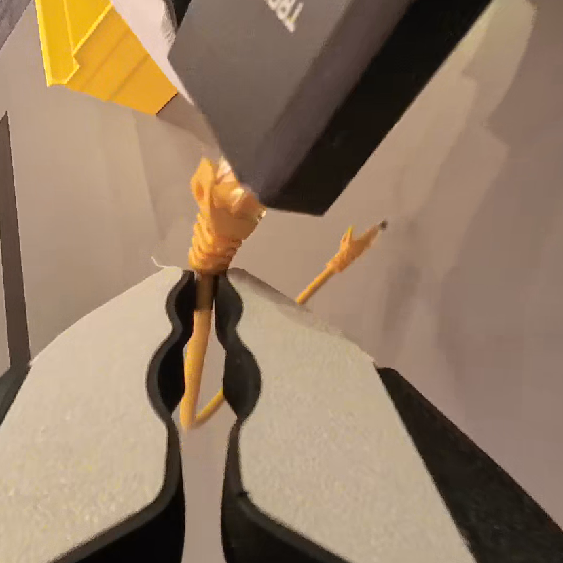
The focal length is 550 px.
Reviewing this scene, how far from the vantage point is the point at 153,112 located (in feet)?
1.611

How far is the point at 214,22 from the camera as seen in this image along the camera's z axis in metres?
0.110

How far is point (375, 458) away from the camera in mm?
78

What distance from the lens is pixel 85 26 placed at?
48.1 centimetres

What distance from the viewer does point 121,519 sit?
0.210ft

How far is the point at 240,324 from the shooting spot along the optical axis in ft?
0.340

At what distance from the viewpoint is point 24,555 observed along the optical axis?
59mm

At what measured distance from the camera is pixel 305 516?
2.68 inches
